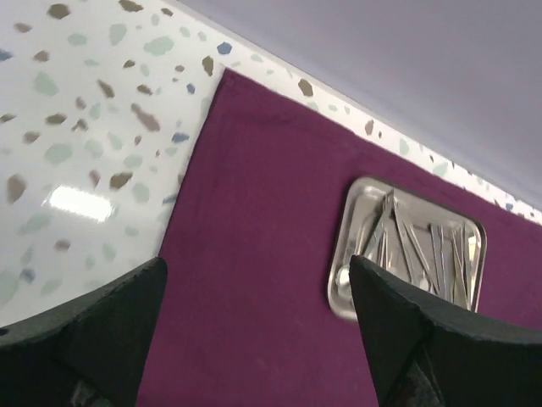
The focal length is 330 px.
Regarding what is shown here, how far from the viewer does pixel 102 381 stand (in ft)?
0.298

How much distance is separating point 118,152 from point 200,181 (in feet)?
0.245

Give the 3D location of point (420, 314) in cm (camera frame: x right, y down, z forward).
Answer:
(3.6, 2.7, 8.3)

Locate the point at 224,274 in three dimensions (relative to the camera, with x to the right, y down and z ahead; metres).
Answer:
(-0.049, 0.065, 0.316)

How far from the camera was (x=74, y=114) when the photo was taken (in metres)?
0.271

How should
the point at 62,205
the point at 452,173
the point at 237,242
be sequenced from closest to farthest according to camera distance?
the point at 62,205, the point at 237,242, the point at 452,173

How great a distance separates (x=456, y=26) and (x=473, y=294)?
1.174 ft

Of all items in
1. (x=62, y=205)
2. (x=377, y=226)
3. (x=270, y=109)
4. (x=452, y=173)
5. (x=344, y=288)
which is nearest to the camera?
(x=62, y=205)

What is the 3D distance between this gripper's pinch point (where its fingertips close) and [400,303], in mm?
71

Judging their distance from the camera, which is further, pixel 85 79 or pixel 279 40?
pixel 279 40

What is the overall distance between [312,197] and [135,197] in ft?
0.580

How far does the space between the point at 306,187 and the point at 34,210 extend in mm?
246

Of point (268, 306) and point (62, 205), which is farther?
point (268, 306)

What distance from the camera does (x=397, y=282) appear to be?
10.8 centimetres

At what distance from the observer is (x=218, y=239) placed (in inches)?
12.44

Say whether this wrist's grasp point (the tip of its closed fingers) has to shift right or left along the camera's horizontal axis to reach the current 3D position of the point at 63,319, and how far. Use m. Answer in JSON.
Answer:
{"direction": "left", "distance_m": 0.045}

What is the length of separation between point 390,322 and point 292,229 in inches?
9.86

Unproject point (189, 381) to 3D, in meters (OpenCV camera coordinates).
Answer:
(-0.079, 0.159, 0.297)

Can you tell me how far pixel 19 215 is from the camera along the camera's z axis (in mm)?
253

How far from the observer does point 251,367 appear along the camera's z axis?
1.057ft

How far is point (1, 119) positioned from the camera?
0.251 m

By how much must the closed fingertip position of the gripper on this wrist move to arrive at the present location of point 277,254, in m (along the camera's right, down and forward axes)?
(0.009, 0.025, 0.191)

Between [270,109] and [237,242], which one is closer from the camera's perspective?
[237,242]

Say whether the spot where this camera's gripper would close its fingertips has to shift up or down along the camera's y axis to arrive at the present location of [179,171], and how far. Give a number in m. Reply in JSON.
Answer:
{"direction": "up", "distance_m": 0.056}

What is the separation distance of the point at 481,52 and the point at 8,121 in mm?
391

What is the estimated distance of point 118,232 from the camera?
0.922ft

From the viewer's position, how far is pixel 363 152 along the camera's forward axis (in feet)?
1.291
